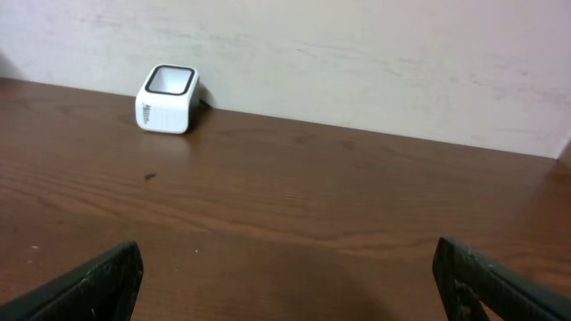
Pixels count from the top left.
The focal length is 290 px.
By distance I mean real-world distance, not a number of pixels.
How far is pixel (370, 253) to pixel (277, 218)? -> 4.5 inches
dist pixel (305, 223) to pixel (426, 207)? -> 7.2 inches
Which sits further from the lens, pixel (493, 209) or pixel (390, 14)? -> pixel (390, 14)
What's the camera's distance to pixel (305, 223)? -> 13.7 inches
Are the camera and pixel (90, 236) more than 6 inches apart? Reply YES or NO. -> YES
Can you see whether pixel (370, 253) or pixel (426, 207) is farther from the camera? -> pixel (426, 207)
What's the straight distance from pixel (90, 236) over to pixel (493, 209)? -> 20.5 inches
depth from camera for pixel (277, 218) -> 13.8 inches
